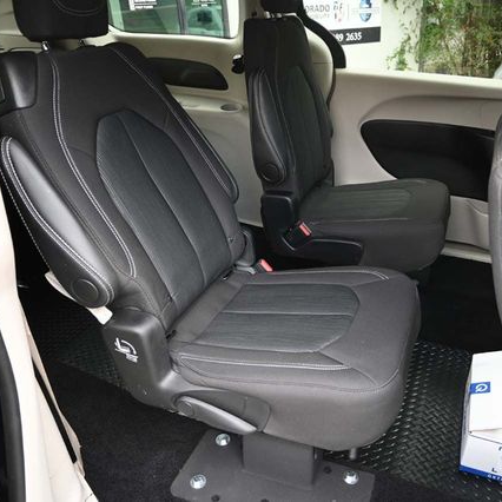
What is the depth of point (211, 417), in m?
1.057
